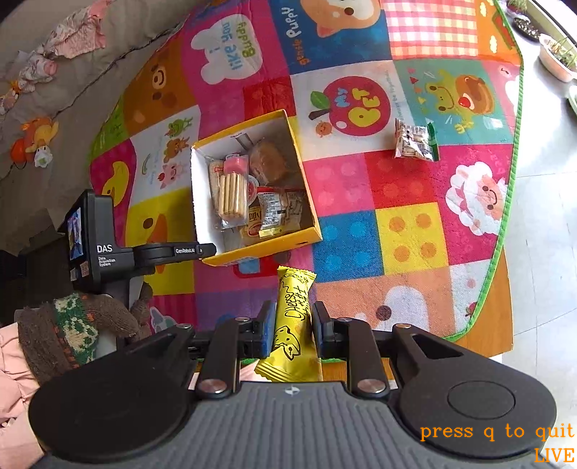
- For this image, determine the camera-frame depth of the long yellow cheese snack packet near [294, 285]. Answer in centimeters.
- approx. 13.6 centimetres
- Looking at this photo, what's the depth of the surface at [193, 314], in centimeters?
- approx. 41.2 centimetres
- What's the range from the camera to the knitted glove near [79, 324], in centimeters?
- approx. 17.1 centimetres
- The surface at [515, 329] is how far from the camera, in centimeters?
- approx. 29.4 centimetres
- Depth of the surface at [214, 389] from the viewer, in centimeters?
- approx. 5.5 centimetres
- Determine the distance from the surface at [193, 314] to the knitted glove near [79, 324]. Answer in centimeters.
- approx. 24.6 centimetres
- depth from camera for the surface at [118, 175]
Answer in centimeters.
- approx. 55.4 centimetres
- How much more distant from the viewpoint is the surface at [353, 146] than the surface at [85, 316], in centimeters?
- approx. 22.2 centimetres
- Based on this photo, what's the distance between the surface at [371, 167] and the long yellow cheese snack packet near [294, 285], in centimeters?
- approx. 31.0 centimetres
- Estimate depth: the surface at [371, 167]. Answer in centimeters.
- approx. 38.5 centimetres
